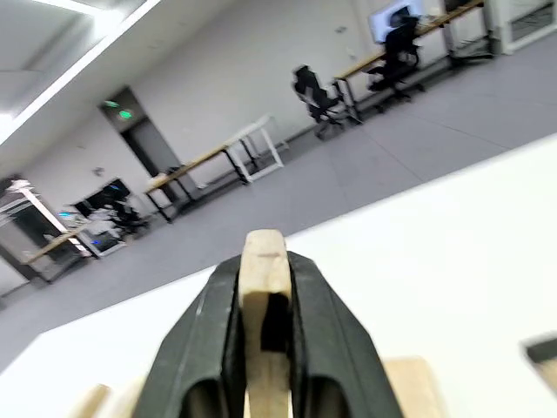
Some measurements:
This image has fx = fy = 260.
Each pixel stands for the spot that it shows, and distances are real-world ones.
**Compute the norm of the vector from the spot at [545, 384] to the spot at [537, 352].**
2.2cm

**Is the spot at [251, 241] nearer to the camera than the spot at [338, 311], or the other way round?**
The spot at [338, 311] sits closer.

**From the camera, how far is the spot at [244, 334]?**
It's about 7.0cm away.

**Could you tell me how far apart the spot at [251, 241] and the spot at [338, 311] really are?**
3.6cm or so.

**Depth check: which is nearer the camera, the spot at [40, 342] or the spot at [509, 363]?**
That would be the spot at [509, 363].

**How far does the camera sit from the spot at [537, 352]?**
That's 17.7cm.

